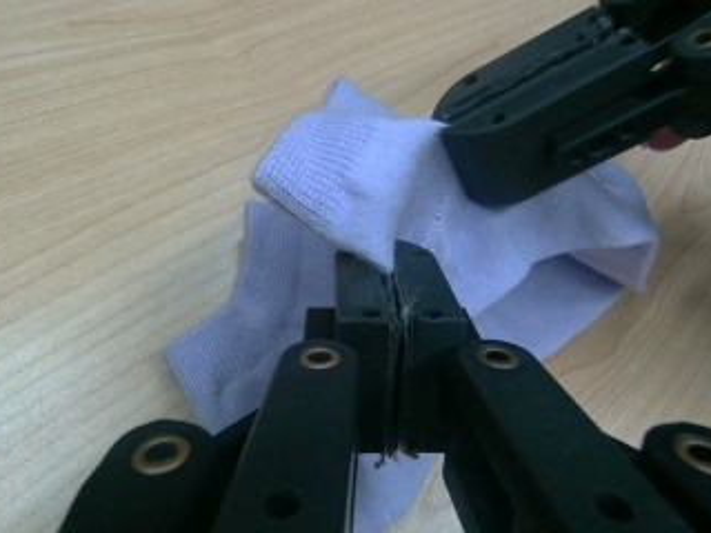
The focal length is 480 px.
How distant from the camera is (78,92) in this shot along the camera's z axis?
0.576 ft

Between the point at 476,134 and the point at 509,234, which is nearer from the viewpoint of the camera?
the point at 476,134

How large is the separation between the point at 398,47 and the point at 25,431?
22.2cm

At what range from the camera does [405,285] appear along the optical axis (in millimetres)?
84

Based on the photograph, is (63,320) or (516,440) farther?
(63,320)

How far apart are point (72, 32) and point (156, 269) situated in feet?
0.404

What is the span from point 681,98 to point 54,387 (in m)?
0.152

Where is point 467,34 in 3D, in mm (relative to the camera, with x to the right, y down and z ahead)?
(61, -127, 266)

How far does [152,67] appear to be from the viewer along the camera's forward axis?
0.192 m

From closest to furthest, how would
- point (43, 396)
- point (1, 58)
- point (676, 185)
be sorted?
point (43, 396) → point (1, 58) → point (676, 185)

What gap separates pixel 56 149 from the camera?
0.159 m

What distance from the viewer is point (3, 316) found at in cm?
12.5

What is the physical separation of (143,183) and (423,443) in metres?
0.130

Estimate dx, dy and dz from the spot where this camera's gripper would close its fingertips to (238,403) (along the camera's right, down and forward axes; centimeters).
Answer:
(-3.4, 2.6, 0.2)

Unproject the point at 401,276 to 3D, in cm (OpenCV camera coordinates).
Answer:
(0.8, 0.2, 8.8)

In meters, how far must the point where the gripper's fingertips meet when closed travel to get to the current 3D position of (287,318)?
0.031

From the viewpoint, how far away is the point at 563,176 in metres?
0.102

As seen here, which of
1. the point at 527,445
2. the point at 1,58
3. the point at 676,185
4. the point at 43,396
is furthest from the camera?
the point at 676,185

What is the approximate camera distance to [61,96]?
0.172m

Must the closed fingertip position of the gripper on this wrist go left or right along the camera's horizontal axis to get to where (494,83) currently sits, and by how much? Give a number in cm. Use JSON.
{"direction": "right", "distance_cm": 2.4}

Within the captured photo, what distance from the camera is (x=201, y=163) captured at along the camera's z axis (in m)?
0.171

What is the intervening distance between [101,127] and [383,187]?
13.1 centimetres

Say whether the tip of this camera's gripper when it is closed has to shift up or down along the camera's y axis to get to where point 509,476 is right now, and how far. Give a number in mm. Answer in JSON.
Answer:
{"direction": "down", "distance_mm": 17}

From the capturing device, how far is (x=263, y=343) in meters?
0.128

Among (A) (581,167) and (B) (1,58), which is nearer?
(A) (581,167)

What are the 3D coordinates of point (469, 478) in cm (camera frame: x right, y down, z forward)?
(1.6, 3.0, 6.9)

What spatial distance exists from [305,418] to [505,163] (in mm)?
67
